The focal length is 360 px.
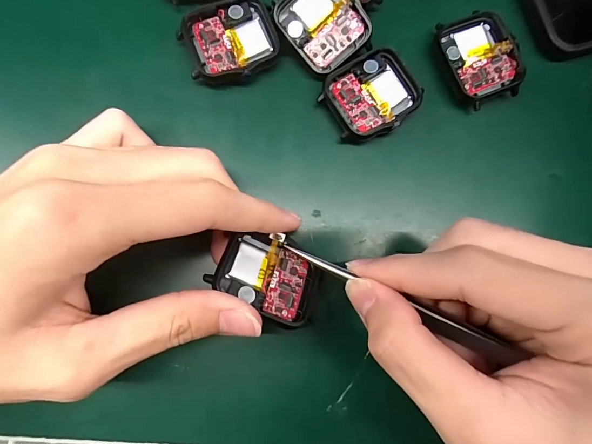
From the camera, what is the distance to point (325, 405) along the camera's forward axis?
167 millimetres

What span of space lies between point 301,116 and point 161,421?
0.160 m

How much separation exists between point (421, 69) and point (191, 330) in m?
0.171

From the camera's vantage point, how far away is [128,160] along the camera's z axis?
126 millimetres

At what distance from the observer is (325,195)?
0.585 ft

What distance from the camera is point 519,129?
192mm

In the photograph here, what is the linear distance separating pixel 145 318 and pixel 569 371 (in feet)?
0.454

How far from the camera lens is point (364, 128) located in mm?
177

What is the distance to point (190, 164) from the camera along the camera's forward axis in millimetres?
138

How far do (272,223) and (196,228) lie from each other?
35mm

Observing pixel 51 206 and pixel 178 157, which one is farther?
pixel 178 157

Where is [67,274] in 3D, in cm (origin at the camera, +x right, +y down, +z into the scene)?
(-6.8, 1.6, 10.7)

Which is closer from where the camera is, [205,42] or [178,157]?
[178,157]

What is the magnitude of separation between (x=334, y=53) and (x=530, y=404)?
16.8cm

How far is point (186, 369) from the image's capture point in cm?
16.6

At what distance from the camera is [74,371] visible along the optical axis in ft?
0.378

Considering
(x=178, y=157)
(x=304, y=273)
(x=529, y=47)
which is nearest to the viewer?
(x=178, y=157)

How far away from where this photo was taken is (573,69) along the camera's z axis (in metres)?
0.198

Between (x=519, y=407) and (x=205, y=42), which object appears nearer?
(x=519, y=407)

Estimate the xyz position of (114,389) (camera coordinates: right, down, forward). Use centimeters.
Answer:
(-8.2, 7.6, 16.2)

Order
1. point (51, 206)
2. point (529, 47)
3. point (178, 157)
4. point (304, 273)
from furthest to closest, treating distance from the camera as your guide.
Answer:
point (529, 47)
point (304, 273)
point (178, 157)
point (51, 206)

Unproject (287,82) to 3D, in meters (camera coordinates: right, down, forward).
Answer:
(-0.005, -0.072, 0.185)
